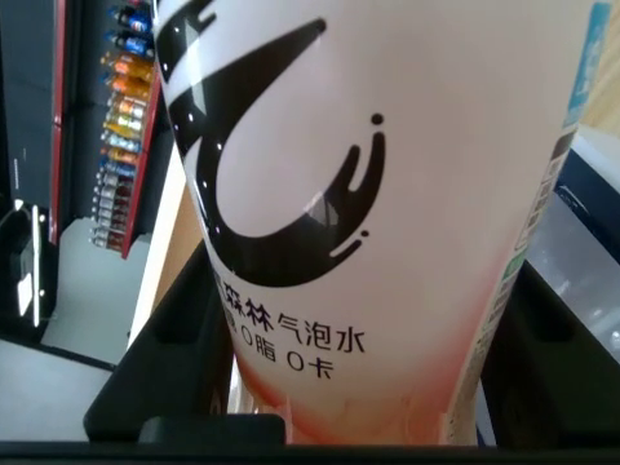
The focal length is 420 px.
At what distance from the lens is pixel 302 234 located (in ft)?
0.200

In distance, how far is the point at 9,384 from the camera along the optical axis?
62.4cm

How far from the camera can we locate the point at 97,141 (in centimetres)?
215.0

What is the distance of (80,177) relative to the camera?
2.270 metres

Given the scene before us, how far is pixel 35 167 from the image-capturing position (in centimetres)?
228.6

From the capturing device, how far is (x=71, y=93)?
1983 mm

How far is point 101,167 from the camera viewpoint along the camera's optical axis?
2163 mm

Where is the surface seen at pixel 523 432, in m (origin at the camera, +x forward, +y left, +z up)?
(0.075, -0.039, -0.036)

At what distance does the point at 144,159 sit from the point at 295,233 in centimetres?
218.8

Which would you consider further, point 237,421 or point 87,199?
point 87,199

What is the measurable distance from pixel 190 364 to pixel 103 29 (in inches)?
87.87

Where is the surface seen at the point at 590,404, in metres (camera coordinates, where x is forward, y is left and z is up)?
(0.065, -0.044, -0.027)

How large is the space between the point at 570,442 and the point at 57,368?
0.713 metres

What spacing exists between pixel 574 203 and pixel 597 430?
75mm

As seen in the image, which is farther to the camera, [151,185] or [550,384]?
[151,185]

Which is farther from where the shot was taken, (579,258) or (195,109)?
(579,258)

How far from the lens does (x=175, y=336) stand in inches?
3.26

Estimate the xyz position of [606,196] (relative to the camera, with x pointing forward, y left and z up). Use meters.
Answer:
(0.109, -0.078, 0.009)

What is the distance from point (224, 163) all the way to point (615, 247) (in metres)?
0.101

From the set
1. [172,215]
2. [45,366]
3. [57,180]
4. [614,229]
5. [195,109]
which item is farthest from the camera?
[57,180]

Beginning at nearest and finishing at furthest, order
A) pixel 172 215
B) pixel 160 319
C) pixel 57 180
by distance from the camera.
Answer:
pixel 160 319 < pixel 172 215 < pixel 57 180

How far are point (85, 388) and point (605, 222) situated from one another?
2.346 ft

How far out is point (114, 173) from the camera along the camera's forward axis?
2158 millimetres
